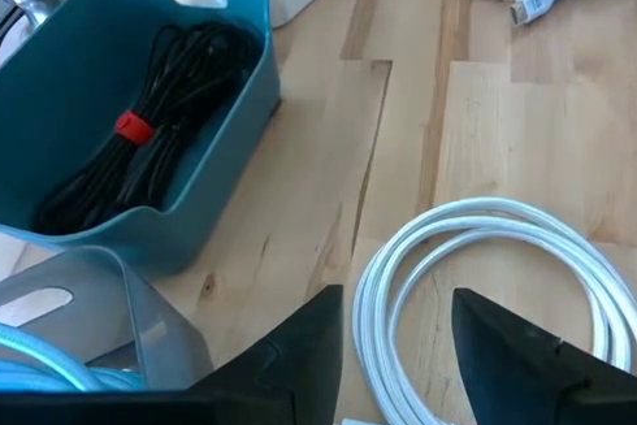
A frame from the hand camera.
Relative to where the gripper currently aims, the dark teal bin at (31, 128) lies 0.225 m to the left and 0.026 m up.
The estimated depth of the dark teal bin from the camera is 0.271 m.
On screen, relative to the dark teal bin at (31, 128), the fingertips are lower.
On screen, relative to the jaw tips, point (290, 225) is higher.
